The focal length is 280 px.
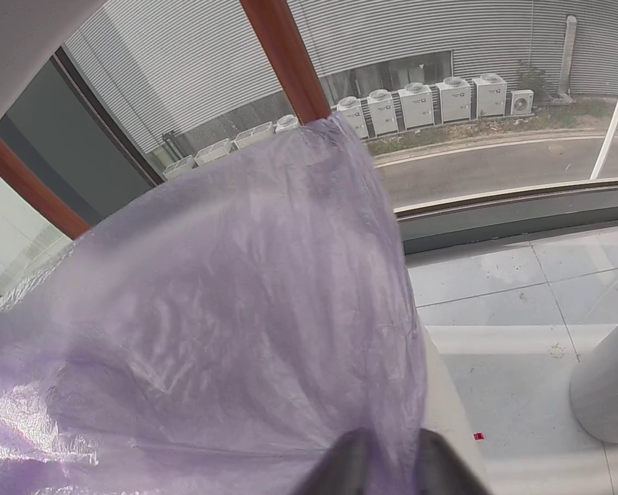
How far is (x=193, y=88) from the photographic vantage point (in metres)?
0.452

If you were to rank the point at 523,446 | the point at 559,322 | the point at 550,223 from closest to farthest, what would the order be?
the point at 523,446, the point at 559,322, the point at 550,223

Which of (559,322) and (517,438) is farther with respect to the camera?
(559,322)

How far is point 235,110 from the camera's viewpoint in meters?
0.482

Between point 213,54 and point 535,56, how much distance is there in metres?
0.512

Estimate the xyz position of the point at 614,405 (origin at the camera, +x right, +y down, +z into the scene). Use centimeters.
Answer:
(36.0, 18.3, 17.6)

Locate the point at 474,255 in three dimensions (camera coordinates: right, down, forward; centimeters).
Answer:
(36.2, 1.0, 55.5)

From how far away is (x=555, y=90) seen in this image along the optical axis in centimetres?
35.9

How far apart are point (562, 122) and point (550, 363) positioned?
47.8 centimetres

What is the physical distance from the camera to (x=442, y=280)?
550mm

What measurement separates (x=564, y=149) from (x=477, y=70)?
0.919 feet

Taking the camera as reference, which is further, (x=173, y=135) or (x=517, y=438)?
(x=173, y=135)

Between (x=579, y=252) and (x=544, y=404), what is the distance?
0.362 meters

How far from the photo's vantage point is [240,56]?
0.412 metres

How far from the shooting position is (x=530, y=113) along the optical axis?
0.405 m

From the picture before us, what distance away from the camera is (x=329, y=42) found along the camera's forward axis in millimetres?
388

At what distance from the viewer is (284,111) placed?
0.480m

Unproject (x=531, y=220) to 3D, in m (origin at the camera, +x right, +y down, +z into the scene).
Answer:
(0.479, -0.077, 0.499)

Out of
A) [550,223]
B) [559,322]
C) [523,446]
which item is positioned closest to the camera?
[523,446]

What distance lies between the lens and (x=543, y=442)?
284 millimetres

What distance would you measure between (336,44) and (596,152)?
0.591m

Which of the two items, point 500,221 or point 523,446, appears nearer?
point 523,446

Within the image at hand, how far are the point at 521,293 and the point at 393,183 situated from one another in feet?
1.156
